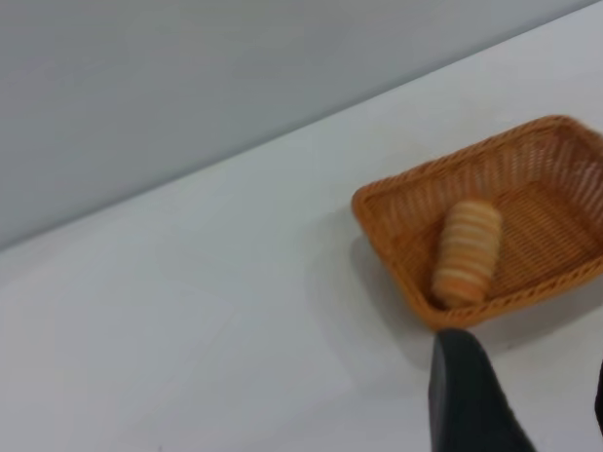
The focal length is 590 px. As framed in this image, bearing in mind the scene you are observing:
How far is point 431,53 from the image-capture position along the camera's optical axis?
0.963 metres

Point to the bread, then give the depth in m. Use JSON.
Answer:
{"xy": [467, 251], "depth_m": 0.633}

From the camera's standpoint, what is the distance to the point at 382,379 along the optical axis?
613 mm

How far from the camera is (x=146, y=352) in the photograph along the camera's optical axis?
0.669 meters

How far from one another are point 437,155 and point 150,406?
0.494 m

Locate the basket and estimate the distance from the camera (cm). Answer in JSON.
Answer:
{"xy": [537, 180], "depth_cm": 73.4}

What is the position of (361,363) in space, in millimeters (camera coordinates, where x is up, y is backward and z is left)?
(-146, -627, -64)

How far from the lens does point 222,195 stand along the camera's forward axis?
828 millimetres

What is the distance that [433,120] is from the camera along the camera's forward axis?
0.881 meters

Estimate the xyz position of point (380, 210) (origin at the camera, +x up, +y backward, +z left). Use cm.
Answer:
(1.7, -68.4, -9.1)

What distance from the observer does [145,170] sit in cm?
86.3

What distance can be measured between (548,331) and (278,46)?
509 mm

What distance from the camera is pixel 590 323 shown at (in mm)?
620

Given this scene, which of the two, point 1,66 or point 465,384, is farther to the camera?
point 1,66

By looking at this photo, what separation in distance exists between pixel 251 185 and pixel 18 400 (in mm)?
386

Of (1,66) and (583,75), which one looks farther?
(583,75)

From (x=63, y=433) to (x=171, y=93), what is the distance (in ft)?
1.440

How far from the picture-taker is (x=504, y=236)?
27.04 inches

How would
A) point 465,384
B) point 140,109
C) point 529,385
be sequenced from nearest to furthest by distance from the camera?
1. point 465,384
2. point 529,385
3. point 140,109
